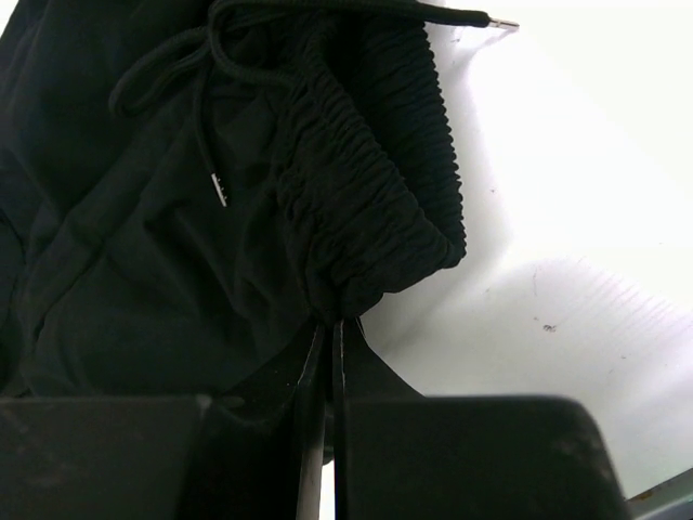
What's the 3D distance the waistband at pixel (x=368, y=173) to the drawstring at pixel (x=162, y=69)? Roughly is fine.

5 inches.

Camera-wise, pixel (x=606, y=402) or the waistband at pixel (x=368, y=173), which is closer?

The waistband at pixel (x=368, y=173).

Please tell me the depth of the drawstring at pixel (x=162, y=69) as seen from the camera. Roughly is fine.

8 inches.

Of pixel (x=416, y=86) and pixel (x=57, y=153), which lies nearer to the camera?

Pixel (x=416, y=86).

how far away is pixel (x=258, y=261) from the camera in this shot
Roughly is fine.

8 inches.

Who's closer to the camera, pixel (x=88, y=46) or pixel (x=629, y=205)?

Pixel (x=629, y=205).

